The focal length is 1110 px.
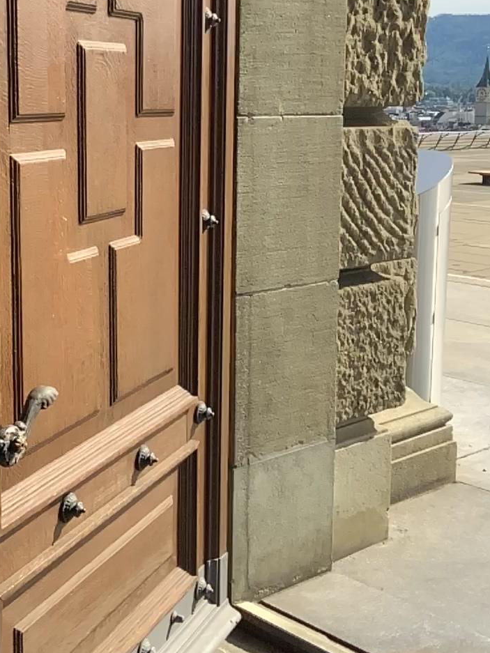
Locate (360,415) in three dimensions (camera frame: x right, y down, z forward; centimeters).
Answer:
(38, 29, 374)

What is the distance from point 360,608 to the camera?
11.1ft

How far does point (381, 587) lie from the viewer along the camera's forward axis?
11.5 ft

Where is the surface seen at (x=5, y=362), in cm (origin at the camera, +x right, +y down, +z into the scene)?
(-44, 7, 205)

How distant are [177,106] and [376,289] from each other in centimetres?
118

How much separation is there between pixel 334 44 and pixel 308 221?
21.0 inches

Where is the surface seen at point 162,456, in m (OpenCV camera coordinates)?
(-0.21, 0.33, 2.88)

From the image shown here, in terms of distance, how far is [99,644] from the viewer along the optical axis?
2.60 m

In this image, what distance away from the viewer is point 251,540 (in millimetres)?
3406

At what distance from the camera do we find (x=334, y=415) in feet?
11.8

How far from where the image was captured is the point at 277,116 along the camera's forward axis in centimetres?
316

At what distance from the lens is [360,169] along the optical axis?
3.50 metres

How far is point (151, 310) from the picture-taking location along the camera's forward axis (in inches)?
108

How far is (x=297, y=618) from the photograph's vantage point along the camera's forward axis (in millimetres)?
3293
